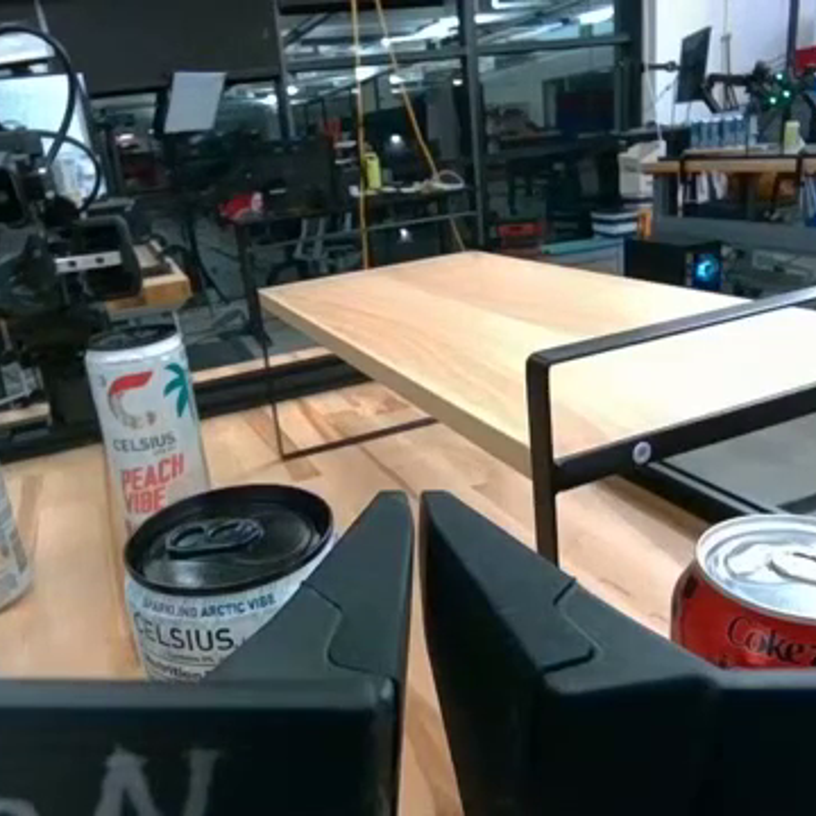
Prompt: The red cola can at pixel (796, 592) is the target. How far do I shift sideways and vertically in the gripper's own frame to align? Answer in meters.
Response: 0.108 to the right, then 0.062 down

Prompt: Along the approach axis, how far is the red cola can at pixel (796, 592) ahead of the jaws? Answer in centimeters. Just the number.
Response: 7.2

